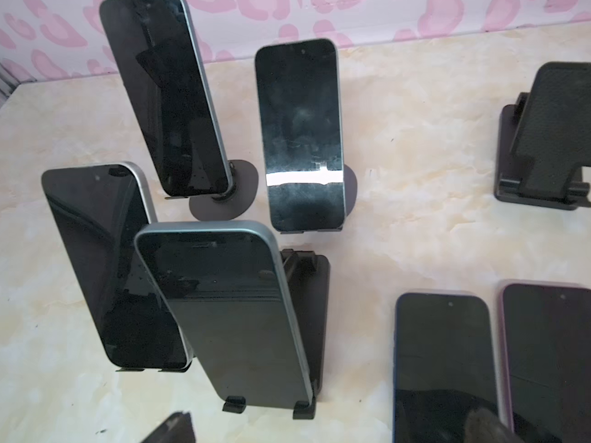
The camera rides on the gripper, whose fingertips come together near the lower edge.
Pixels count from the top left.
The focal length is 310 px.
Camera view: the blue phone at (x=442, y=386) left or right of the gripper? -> That's right.
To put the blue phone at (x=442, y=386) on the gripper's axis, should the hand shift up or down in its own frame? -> In the gripper's frame, the vertical direction toward the blue phone at (x=442, y=386) is down.
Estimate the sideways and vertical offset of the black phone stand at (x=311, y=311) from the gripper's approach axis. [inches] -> Move 0.4 inches to the left and 3.0 inches down.
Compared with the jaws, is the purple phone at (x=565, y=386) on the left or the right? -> Going by the photo, right.
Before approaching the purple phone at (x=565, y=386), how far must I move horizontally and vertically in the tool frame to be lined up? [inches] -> The in-plane displacement from the gripper axis to the purple phone at (x=565, y=386) amounts to 6.5 inches to the right and 3.3 inches down.
